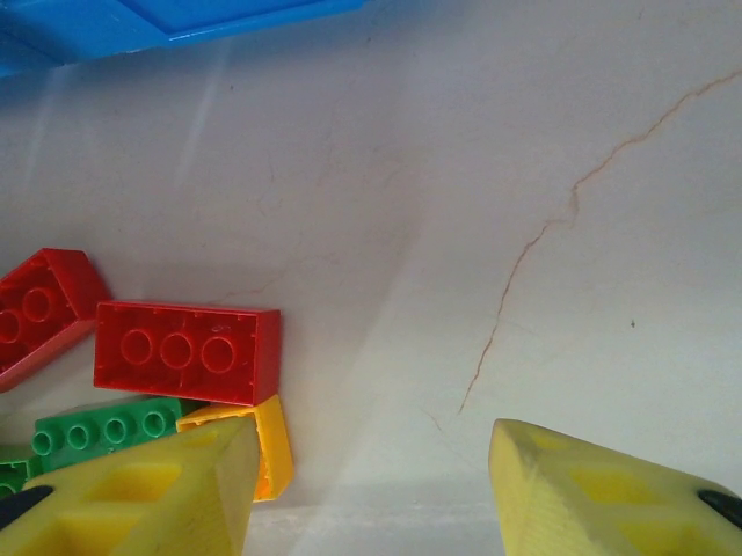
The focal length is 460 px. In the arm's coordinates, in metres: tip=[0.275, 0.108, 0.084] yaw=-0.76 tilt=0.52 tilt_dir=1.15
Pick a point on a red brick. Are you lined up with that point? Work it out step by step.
Red brick: pixel (186, 350)
Where the gripper would land: (411, 375)
Offset right in the picture ≈ -0.078 m
Offset up in the picture ≈ 0.009 m
Picture right, in the arm's axes = (cos(yaw), sin(yaw)) = (cos(-0.76), sin(-0.76)) = (0.725, -0.689)
Picture up, in the arm's axes = (-sin(yaw), cos(yaw)) = (0.689, 0.725)
Move = offset right × picture right + offset up × picture up = -0.078 × (0.725, -0.689) + 0.009 × (0.689, 0.725) = (-0.050, 0.060) m
Goal = tip + move = (0.275, 0.108) + (-0.050, 0.060) = (0.225, 0.168) m
Distance to move = √((-0.050)² + 0.060²) = 0.078 m
Lined up (within 0.02 m)? 0.078 ≥ 0.02, so no
